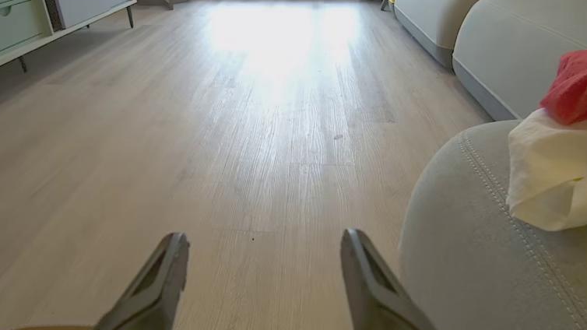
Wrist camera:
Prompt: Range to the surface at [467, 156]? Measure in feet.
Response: 1.5

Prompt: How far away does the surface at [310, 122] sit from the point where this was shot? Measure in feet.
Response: 4.3

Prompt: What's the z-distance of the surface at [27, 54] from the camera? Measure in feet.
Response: 6.5

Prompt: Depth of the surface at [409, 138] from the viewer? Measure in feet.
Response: 4.0

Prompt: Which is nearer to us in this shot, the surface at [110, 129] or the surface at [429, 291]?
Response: surface at [429, 291]

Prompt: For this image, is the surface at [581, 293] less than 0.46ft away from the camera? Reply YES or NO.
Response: NO

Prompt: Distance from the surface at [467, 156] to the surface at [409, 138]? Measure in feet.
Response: 2.6

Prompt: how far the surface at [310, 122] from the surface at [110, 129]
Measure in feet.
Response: 2.2

